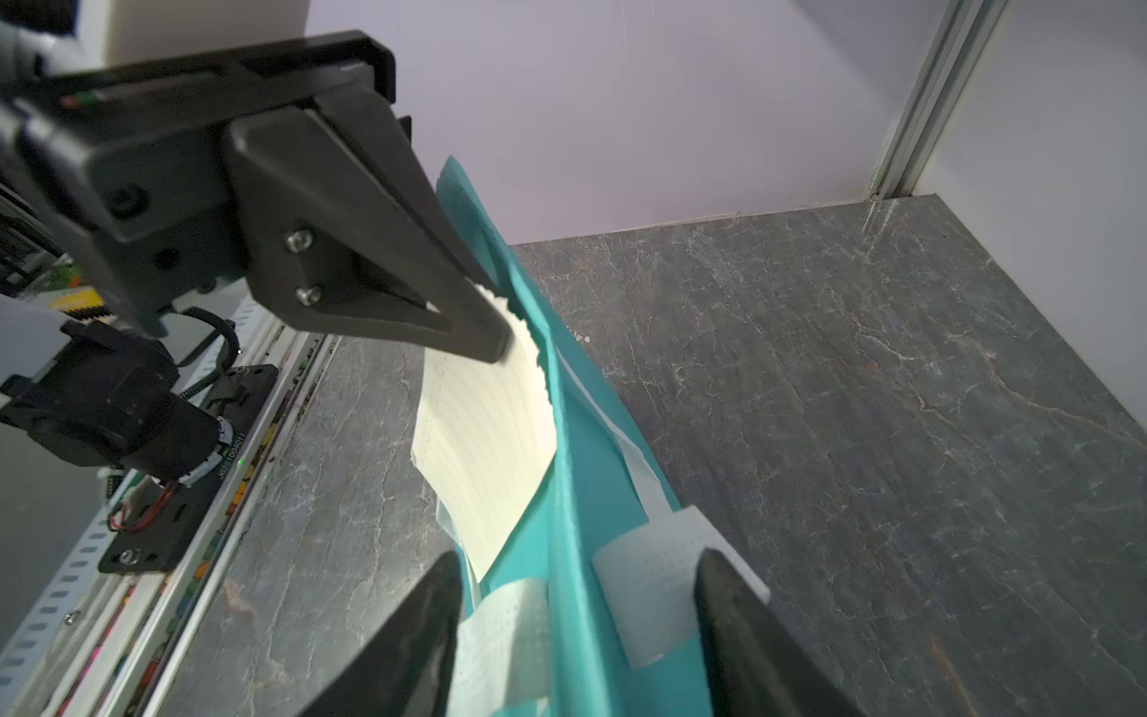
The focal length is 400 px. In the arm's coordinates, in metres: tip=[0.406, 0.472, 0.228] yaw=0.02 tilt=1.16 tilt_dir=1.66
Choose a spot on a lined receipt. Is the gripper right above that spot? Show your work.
Lined receipt: at (484, 449)
Spot straight below the gripper: (624, 660)
Gap right in the picture: about -0.038 m
Gap up in the picture: about 0.045 m
Picture right, in the arm's axes = (cos(yaw), sin(yaw)) = (cos(0.02), sin(0.02)) = (1.000, 0.020)
Picture up, in the arm's axes = (-sin(yaw), cos(yaw)) = (-0.020, 1.000)
Move = gap right * picture right + gap up * picture up = -0.038 * (1.000, 0.020) + 0.045 * (-0.020, 1.000) = (-0.039, 0.044) m
Target = tip + move = (0.406, 0.472) + (-0.039, 0.044) = (0.367, 0.516) m
Length of the move = sqrt((-0.039)^2 + 0.044^2) = 0.059 m
Lined up (within 0.02 m)? 0.059 >= 0.02, so no
